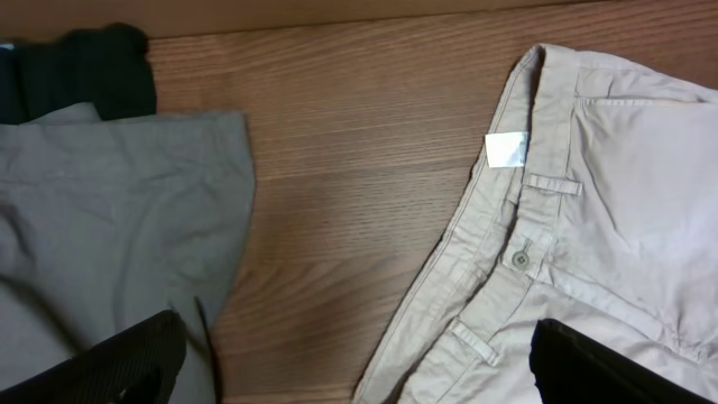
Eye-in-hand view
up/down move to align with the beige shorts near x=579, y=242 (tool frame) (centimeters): down: 11.6
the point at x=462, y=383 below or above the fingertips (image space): below
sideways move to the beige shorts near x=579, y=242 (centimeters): right: 21.1
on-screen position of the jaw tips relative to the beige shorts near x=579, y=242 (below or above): below
